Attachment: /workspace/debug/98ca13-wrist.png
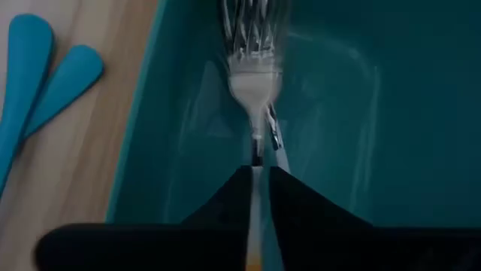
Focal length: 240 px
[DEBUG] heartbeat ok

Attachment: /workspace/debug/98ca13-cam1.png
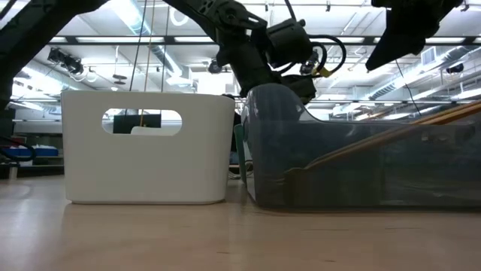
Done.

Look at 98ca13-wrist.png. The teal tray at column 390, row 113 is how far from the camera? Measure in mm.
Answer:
roughly 139 mm
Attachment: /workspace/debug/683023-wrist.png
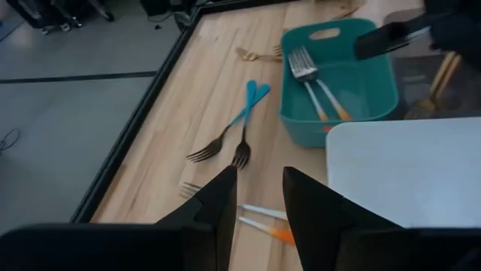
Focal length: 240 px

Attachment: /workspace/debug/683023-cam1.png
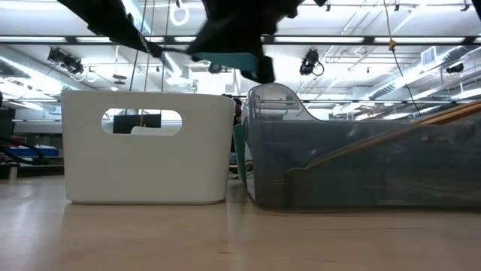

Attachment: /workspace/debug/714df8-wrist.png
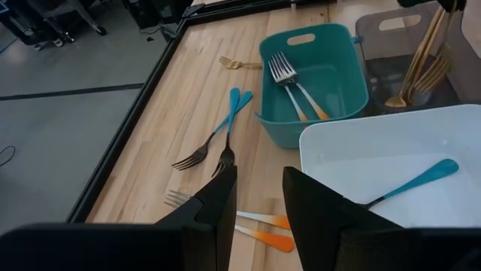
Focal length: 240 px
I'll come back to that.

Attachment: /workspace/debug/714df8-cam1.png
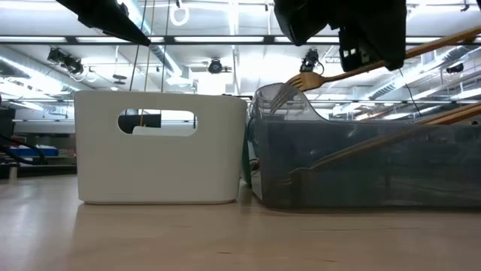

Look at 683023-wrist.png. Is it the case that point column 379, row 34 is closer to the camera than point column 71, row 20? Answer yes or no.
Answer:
yes
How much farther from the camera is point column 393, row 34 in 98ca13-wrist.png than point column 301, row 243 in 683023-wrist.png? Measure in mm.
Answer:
47 mm
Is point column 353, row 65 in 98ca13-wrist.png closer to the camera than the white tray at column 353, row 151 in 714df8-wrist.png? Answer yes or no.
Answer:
yes
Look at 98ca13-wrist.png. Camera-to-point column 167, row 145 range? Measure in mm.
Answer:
roughly 120 mm
